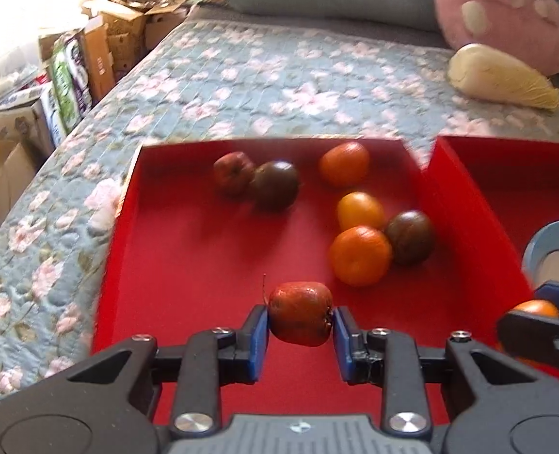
Query: How far is the surface at (x=324, y=254) from me, looking through this camera? Report lengths in centimeters.
Result: 25.4 cm.
Query: How far is the surface at (x=58, y=8) from me, looking through this camera? Report lengths in centimeters.
Result: 119.7 cm.
Query: How far is the surface at (x=519, y=321) from me, looking through this camera? Report lengths in centimeters.
Result: 11.4 cm.
Query: How far is the surface at (x=52, y=38) from me, looking through this camera? Report lengths in centimeters.
Result: 99.8 cm.
